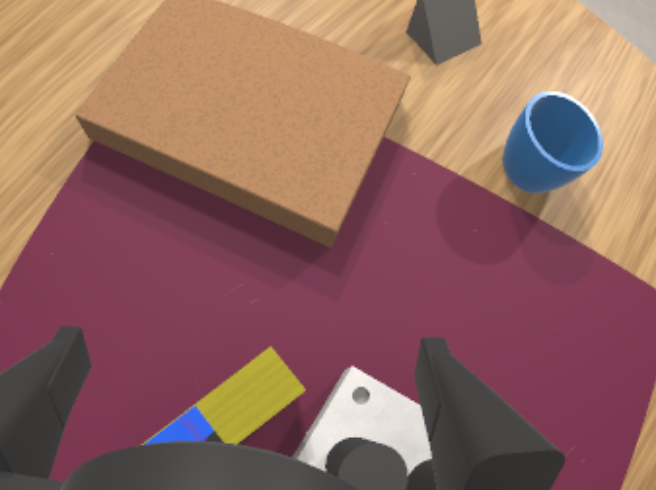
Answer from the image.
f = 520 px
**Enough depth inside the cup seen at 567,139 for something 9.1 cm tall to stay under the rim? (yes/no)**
No

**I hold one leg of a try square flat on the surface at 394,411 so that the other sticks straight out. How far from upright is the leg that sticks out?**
0°

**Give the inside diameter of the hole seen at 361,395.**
0.9 cm

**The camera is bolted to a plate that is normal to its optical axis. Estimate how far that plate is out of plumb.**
71°

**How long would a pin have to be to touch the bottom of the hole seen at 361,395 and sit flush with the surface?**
0.8 cm

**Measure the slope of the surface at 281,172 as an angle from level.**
0°

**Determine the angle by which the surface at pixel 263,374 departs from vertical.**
90°

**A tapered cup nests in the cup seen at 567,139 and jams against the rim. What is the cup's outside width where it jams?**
4.9 cm

